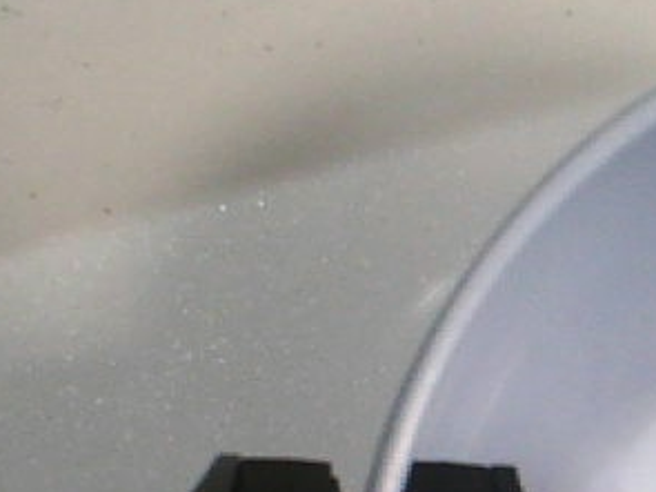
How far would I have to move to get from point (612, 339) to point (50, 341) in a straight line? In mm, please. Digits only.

87

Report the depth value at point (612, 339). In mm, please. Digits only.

147

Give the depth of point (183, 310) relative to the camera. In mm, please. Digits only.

175

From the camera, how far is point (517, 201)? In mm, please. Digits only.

177

